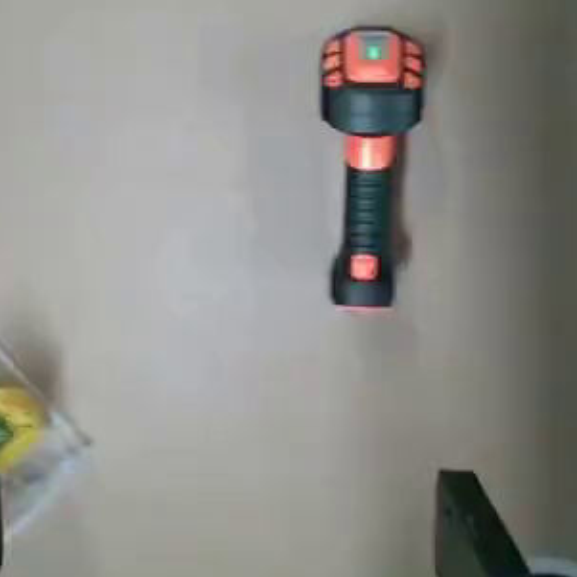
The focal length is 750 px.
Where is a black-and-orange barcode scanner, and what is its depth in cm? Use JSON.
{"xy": [370, 69], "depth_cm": 48.4}
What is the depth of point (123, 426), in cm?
65.0
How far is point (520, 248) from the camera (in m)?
0.579
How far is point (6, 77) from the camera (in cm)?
58.6
